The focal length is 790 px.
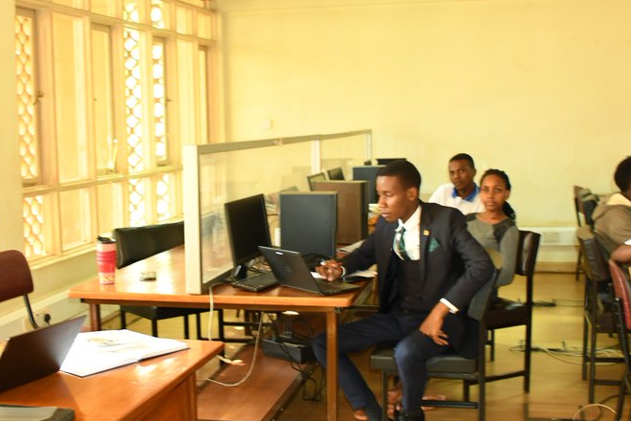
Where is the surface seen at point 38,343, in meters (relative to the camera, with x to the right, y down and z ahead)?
(-0.77, 0.37, 2.17)

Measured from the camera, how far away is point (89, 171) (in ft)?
21.2

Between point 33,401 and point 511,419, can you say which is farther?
point 511,419

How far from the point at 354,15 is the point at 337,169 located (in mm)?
3195

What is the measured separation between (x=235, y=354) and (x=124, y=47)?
137 inches

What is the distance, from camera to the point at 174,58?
812cm

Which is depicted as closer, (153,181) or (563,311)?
(563,311)

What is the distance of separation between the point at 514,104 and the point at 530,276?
461 centimetres

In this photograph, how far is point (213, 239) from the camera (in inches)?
146

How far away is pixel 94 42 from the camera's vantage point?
6.64 metres

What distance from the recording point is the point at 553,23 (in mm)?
8448

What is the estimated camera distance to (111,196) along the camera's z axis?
22.7 ft

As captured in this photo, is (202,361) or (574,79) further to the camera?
(574,79)

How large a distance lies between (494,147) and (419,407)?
550 centimetres

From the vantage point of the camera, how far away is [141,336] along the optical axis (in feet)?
8.86

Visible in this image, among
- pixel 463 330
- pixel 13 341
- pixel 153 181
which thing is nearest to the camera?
pixel 13 341

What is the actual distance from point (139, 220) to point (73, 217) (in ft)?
3.53

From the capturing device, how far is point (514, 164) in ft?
28.5

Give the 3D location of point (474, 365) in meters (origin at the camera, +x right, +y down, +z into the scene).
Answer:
(0.70, 0.68, 3.51)

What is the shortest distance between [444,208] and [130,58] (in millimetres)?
4465

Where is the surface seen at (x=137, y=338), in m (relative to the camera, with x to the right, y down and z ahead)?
(-0.60, 0.43, 2.65)

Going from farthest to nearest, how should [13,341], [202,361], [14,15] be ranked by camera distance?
1. [14,15]
2. [202,361]
3. [13,341]

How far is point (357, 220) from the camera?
4.79 m
